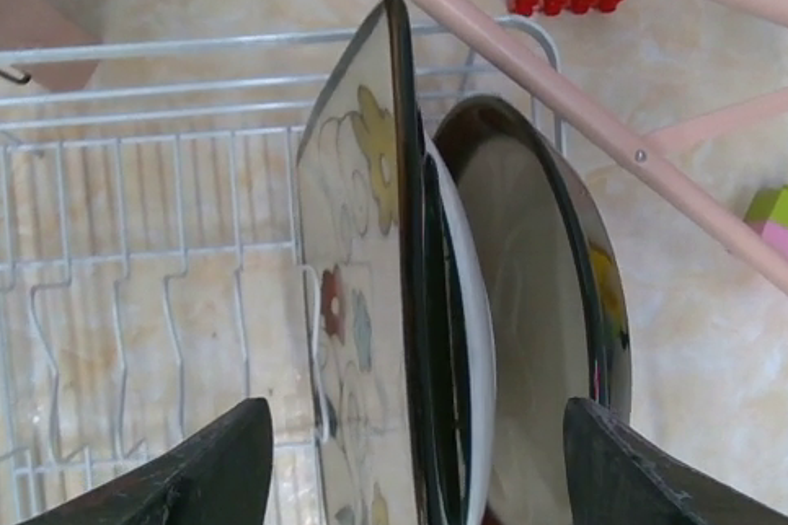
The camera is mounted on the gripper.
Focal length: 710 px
The lateral shift required before the jaws line up with the dish rack at x=84, y=315 is 197 millimeters left.
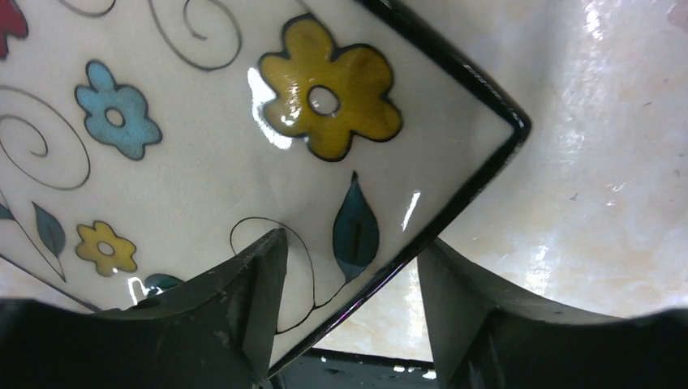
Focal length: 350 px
The lateral shift required before the jaws line up with the square floral plate at x=213, y=121 is 50 millimeters left.
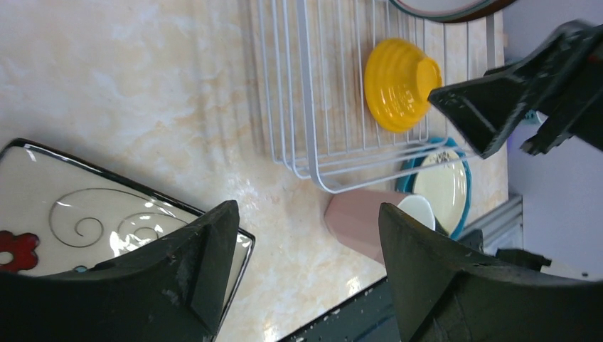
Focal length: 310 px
The lateral shift required before the jaws line up with the rack at x=319, y=35 is 15 millimeters right.
